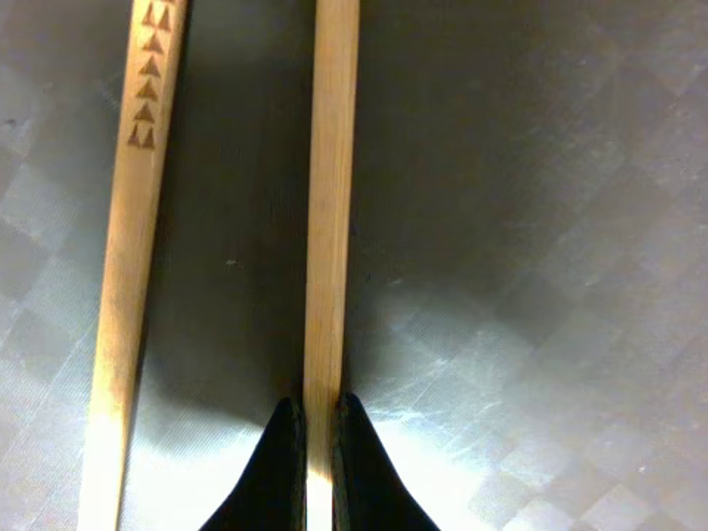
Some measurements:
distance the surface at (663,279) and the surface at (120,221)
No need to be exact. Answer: From the surface at (663,279) to the surface at (120,221) it is 102 mm.
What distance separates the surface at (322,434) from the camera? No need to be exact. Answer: The camera is separated from the surface at (322,434) by 88 mm.
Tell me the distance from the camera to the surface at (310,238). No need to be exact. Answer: The depth at the surface at (310,238) is 82 mm.
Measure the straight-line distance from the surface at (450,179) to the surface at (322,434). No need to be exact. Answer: The distance separating the surface at (450,179) and the surface at (322,434) is roughly 52 mm.
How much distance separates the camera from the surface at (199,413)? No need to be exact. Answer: The surface at (199,413) appears at a camera distance of 93 mm.
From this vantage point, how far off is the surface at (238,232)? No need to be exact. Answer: The surface at (238,232) appears at a camera distance of 83 mm.
